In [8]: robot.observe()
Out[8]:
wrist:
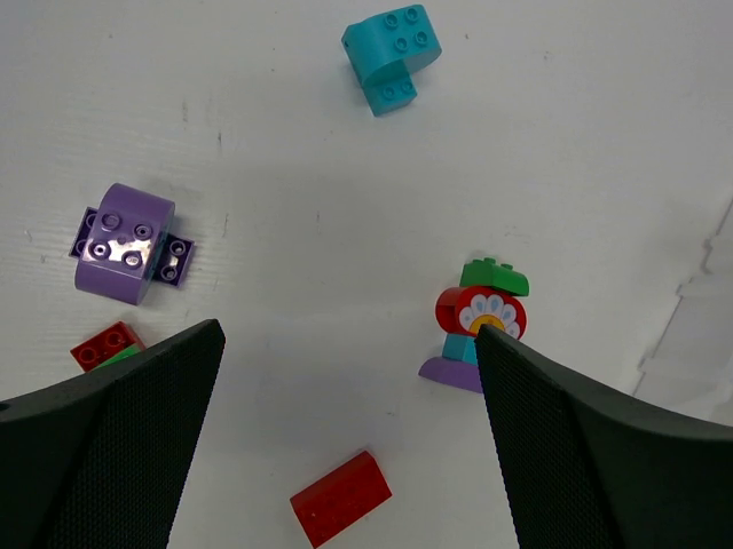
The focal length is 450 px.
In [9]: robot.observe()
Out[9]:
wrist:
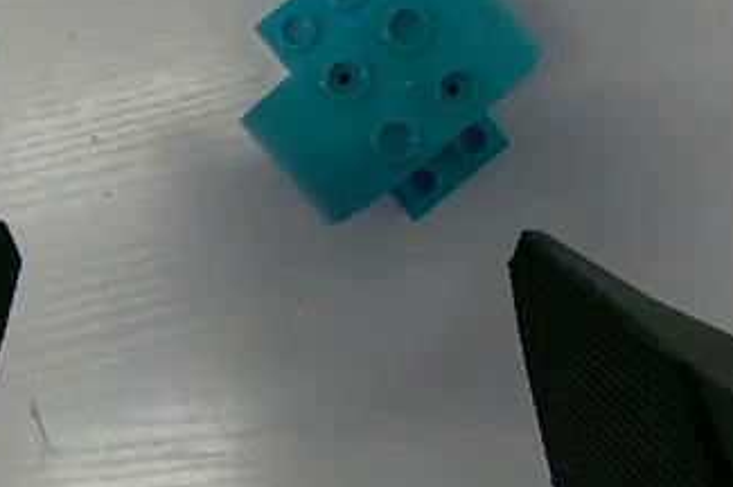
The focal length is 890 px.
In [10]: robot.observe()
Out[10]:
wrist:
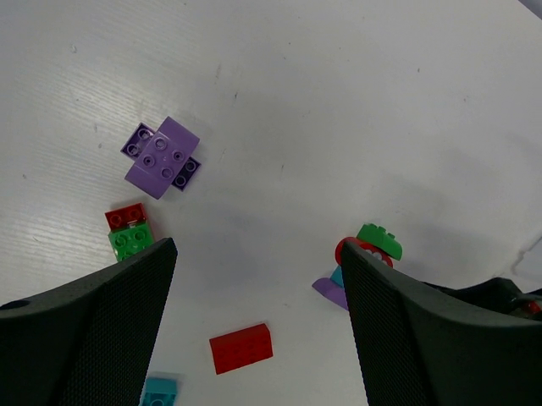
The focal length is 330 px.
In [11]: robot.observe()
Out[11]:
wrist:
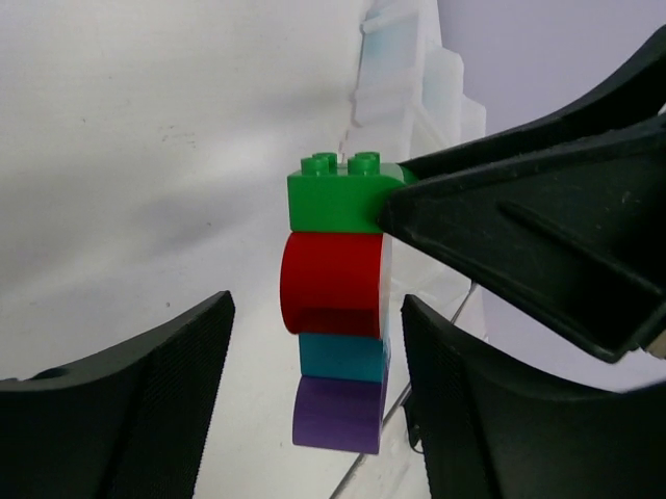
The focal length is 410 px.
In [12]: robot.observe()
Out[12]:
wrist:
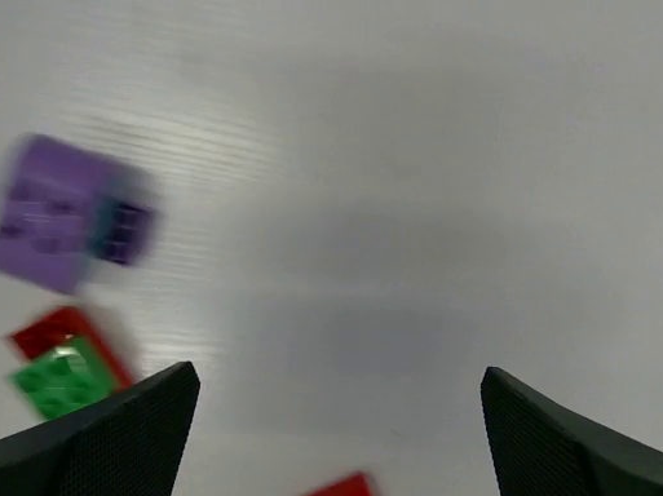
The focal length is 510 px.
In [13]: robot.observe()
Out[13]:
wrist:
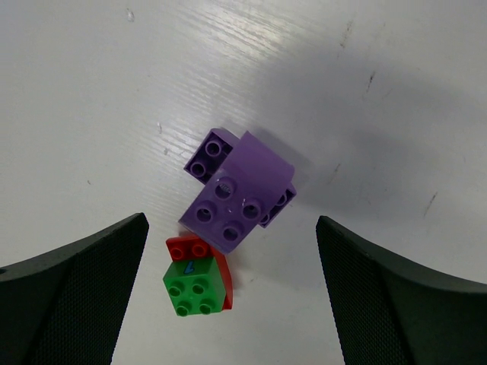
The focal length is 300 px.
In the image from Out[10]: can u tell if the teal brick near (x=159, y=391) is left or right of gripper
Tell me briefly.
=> That's left.
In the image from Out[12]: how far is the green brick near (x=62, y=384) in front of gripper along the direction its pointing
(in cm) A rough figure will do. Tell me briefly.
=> 4 cm from the fingertips.
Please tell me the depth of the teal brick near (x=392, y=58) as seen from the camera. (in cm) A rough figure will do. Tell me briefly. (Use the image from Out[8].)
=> Approximately 29 cm.
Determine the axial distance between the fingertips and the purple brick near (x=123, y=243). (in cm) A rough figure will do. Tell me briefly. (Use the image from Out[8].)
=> That'd be 8 cm.
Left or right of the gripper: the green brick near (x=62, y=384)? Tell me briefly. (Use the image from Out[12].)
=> Left, I think.
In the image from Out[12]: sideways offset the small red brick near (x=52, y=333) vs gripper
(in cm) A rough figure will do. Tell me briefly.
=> 14 cm to the left, more or less.
